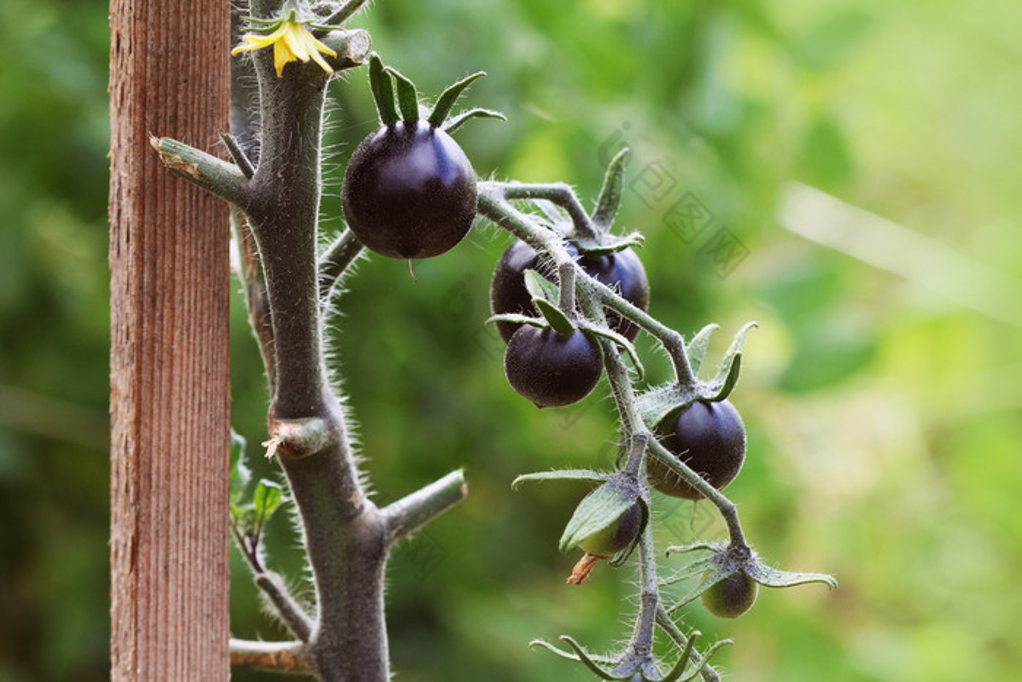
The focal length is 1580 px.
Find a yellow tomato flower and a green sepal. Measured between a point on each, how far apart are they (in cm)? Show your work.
Yellow tomato flower: at (288, 44), depth ≈ 31.1 cm
Green sepal: at (786, 577), depth ≈ 33.3 cm
Gap in the image plane ≈ 14.9 cm
Depth gap = 33.3 - 31.1 = 2.2 cm
Distance = √(gap in the image plane² + depth gap²) = √(14.9² + 2.2²) = 15.1 cm
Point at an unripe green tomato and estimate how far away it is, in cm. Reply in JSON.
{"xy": [615, 533], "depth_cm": 32.1}
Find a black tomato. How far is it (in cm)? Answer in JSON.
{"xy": [594, 266], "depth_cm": 38.4}
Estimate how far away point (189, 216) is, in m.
0.372
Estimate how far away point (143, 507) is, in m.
0.371
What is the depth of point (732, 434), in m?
0.352
